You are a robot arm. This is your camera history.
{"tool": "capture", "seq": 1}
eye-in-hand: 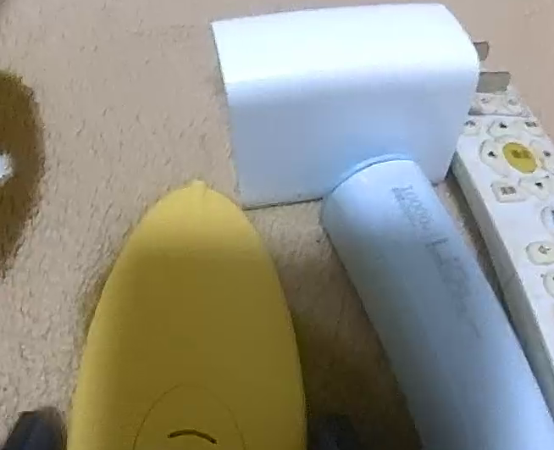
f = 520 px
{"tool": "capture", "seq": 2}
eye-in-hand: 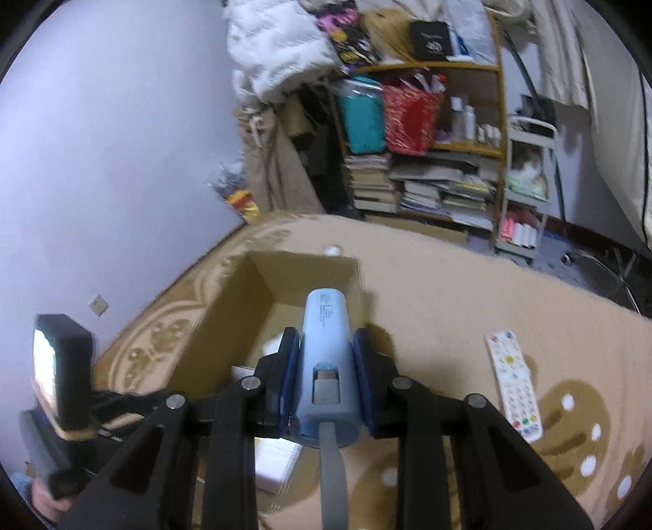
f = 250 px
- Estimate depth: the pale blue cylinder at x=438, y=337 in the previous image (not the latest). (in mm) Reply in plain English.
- From where the picture was taken, the pale blue cylinder at x=438, y=337 in the previous image (not the latest) is about 108 mm away.
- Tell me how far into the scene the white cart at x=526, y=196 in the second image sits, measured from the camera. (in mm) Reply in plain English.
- The distance between the lens and the white cart at x=526, y=196 in the second image is 644 mm.
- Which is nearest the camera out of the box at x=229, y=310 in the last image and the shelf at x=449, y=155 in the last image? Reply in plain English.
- Between the box at x=229, y=310 in the last image and the shelf at x=449, y=155 in the last image, the one that comes first in depth is the box.
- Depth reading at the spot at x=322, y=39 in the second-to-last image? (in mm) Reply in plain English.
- The picture puts the spot at x=322, y=39 in the second-to-last image at a depth of 114 mm.
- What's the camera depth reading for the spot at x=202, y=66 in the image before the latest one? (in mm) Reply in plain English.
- The picture puts the spot at x=202, y=66 in the image before the latest one at a depth of 169 mm.
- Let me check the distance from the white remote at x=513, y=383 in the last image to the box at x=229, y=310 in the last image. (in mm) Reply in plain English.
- From the white remote at x=513, y=383 in the last image to the box at x=229, y=310 in the last image it is 333 mm.
